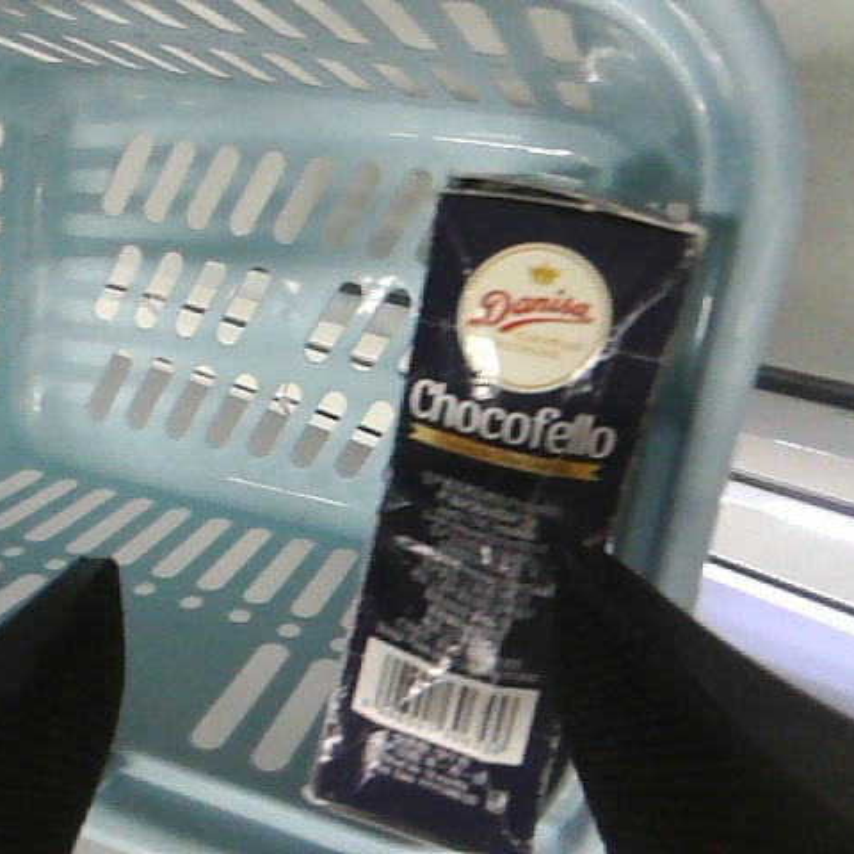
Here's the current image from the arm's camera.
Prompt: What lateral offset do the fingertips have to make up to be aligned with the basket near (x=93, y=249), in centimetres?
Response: 9.2 centimetres to the left.

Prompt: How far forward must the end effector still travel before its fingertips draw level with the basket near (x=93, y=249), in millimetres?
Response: 237 millimetres.

